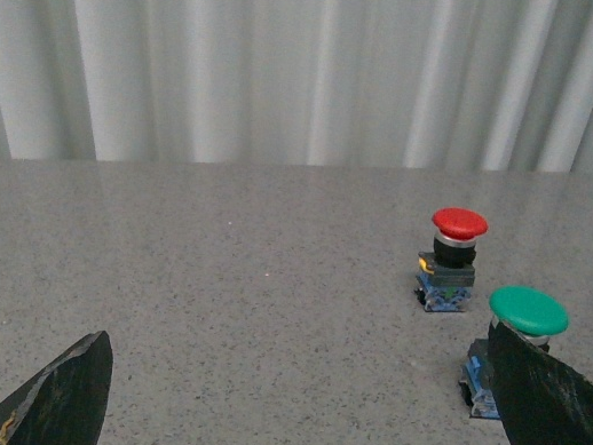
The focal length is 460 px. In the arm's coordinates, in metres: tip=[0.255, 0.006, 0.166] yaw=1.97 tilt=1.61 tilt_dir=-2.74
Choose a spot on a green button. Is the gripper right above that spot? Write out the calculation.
Green button: at (528, 309)
Spot straight below the gripper: below the image
Gap right in the image ≈ 0.143 m
Gap up in the image ≈ 0.121 m
Image right, in the arm's axes = (cos(yaw), sin(yaw)) = (cos(1.97), sin(1.97)) = (-0.389, 0.921)
Image up, in the arm's axes = (-sin(yaw), cos(yaw)) = (-0.921, -0.389)
Move = gap right × image right + gap up × image up = 0.143 × (-0.389, 0.921) + 0.121 × (-0.921, -0.389) = (-0.167, 0.085) m
Target = tip + move = (0.255, 0.006) + (-0.167, 0.085) = (0.088, 0.091) m
Length of the move = √((-0.167)² + 0.085²) = 0.187 m
Lined up (within 0.02 m)? 0.187 ≥ 0.02, so no
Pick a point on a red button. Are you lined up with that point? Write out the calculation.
Red button: at (458, 224)
Spot straight below the gripper: below the image
Gap right in the image ≈ 0.141 m
Gap up in the image ≈ 0.214 m
Image right, in the arm's axes = (cos(yaw), sin(yaw)) = (cos(1.97), sin(1.97)) = (-0.389, 0.921)
Image up, in the arm's axes = (-sin(yaw), cos(yaw)) = (-0.921, -0.389)
Move = gap right × image right + gap up × image up = 0.141 × (-0.389, 0.921) + 0.214 × (-0.921, -0.389) = (-0.252, 0.047) m
Target = tip + move = (0.255, 0.006) + (-0.252, 0.047) = (0.003, 0.053) m
Length of the move = √((-0.252)² + 0.047²) = 0.256 m
Lined up (within 0.02 m)? 0.256 ≥ 0.02, so no
